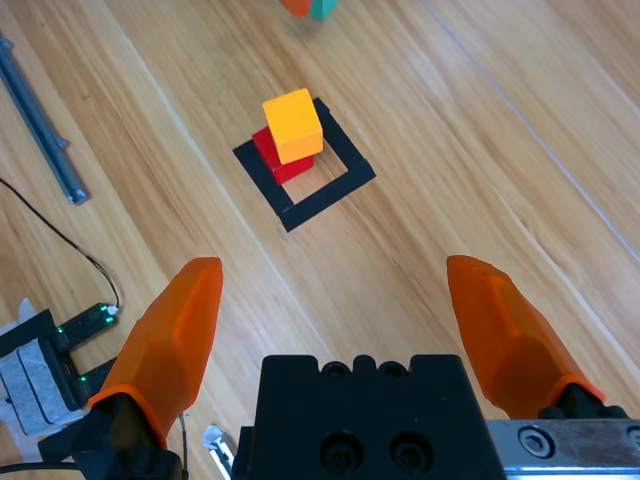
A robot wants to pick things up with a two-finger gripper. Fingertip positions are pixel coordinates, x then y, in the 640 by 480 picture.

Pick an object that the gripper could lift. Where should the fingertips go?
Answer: [[261, 146], [328, 124]]

